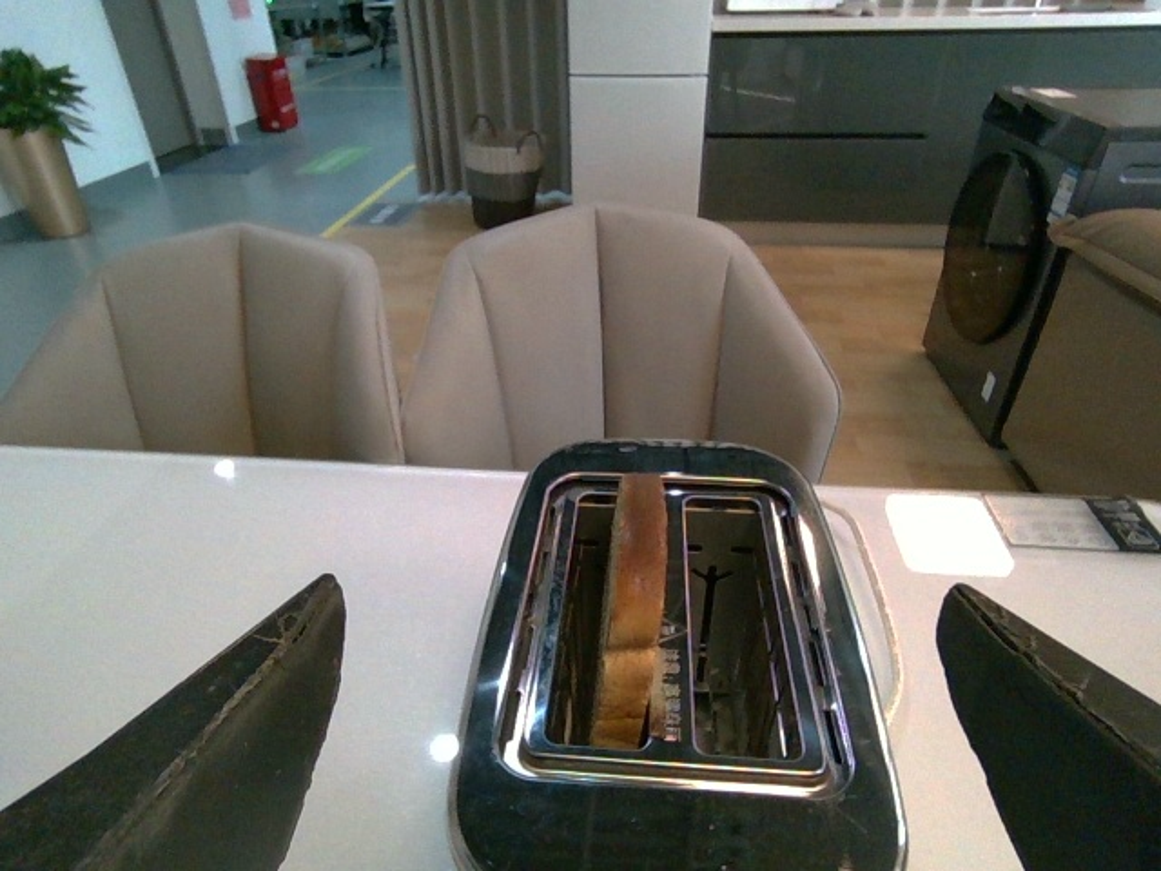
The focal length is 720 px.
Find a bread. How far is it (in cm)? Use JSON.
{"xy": [634, 605], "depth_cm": 26.4}
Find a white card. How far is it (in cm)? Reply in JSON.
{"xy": [944, 536], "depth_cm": 63.0}
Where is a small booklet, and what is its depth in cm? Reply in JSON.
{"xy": [1074, 525], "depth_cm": 63.6}
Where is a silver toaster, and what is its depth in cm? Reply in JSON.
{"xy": [677, 654], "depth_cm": 28.1}
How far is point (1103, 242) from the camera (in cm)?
159.4
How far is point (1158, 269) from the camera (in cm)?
143.2
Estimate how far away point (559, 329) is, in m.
0.862
